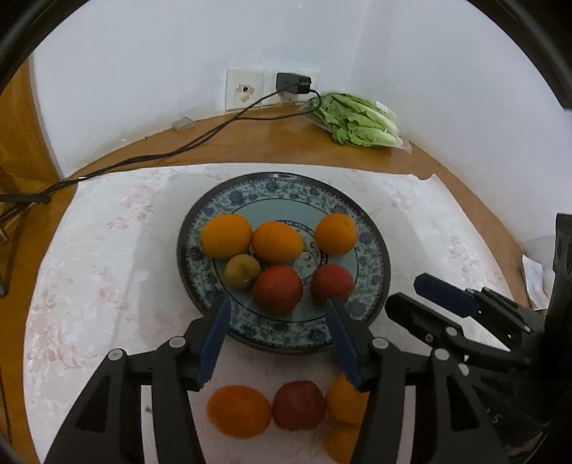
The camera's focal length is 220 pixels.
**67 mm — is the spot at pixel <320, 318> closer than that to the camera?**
No.

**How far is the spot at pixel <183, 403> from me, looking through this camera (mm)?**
Approx. 47 mm.

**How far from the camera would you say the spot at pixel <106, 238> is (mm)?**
Approx. 162 mm.

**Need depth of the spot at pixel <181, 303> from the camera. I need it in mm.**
Approx. 143 mm.

